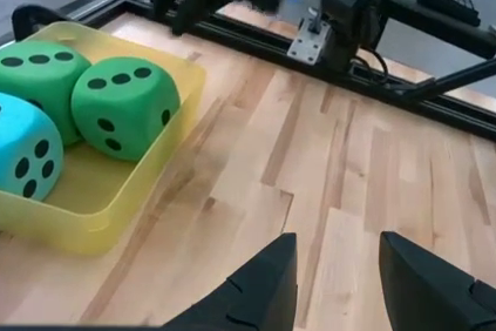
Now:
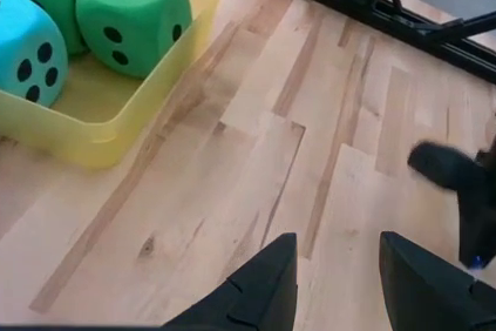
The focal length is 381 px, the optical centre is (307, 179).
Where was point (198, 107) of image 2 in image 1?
[189, 184]
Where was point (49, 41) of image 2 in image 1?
[46, 138]
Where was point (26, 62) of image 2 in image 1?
[24, 160]
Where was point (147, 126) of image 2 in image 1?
[139, 207]
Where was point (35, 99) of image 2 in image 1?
[32, 193]
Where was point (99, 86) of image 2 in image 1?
[93, 172]
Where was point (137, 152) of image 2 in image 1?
[130, 234]
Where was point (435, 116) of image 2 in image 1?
[419, 171]
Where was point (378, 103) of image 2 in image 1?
[362, 164]
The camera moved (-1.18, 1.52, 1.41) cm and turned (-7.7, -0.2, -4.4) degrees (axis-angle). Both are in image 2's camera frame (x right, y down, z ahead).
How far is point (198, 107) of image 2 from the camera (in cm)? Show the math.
Match in image 1: (189, 184)
Lens distortion: small
Corrected for the turn = (189, 184) rotated by (7.7, 0.2, 4.4) degrees = (191, 124)
Parallax in y = 124 - 107 = 17 px
Pixels from centre = 124 - 179 = -55 px
Depth = (focal length · move down - pixels from centre · move ahead) / parallax = (381 · 1.52 - (-55) · 1.41) / 17 = (579.12 - (-77.55)) / 17 = 656.67 / 17 = 38.6 cm
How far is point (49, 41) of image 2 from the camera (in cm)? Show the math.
Match in image 1: (46, 138)
Lens distortion: small
Corrected for the turn = (46, 138) rotated by (7.7, 0.2, 4.4) degrees = (47, 65)
Parallax in y = 65 - 41 = 24 px
Pixels from centre = 65 - 179 = -114 px
Depth = (focal length · move down - pixels from centre · move ahead) / parallax = (381 · 1.52 - (-114) · 1.41) / 24 = (579.12 - (-160.74)) / 24 = 739.86 / 24 = 30.8 cm
